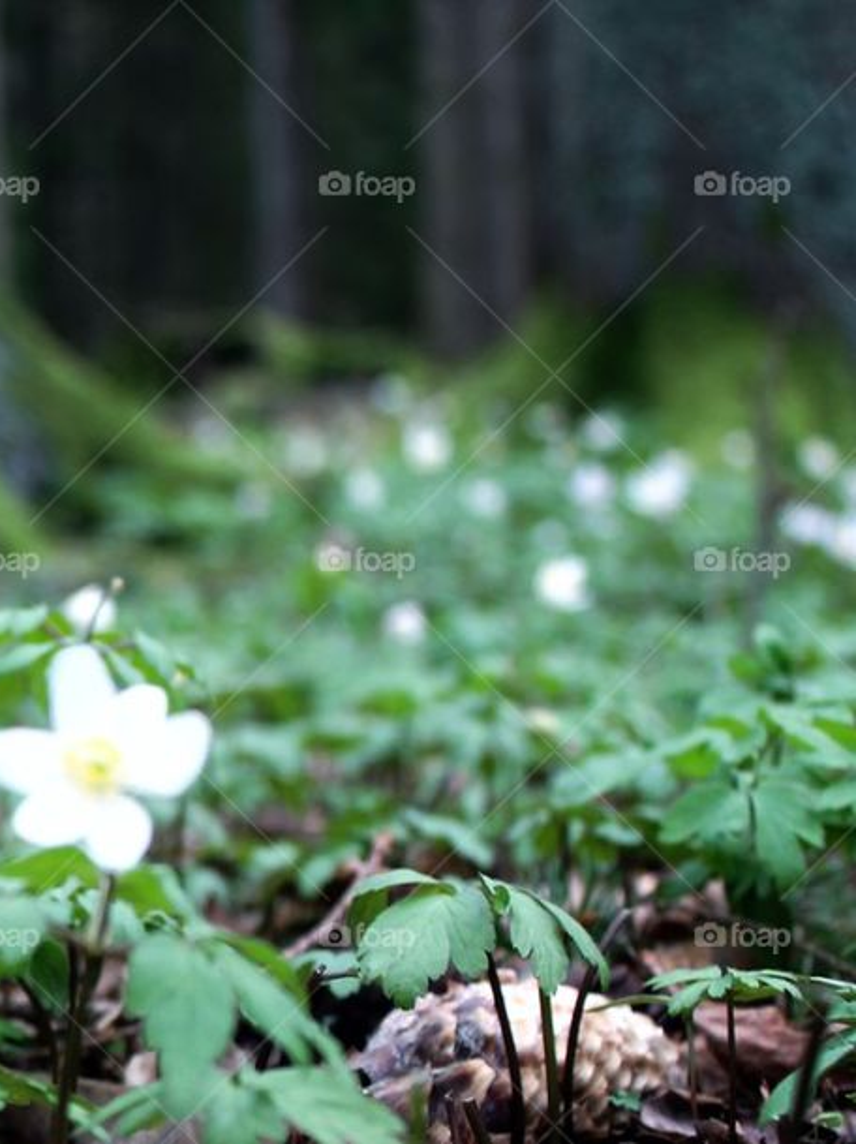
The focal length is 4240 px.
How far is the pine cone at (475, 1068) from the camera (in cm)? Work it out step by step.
Opposite edges: (352, 1066), (675, 1041)
Physical span ≈ 5.7 cm
Span in pixels = √((675 - 352)² + (1066 - 1041)²) = 324 px
Depth = focal length · physical span / span in pixels = 4240 · 5.7 / 324 = 74.6 cm
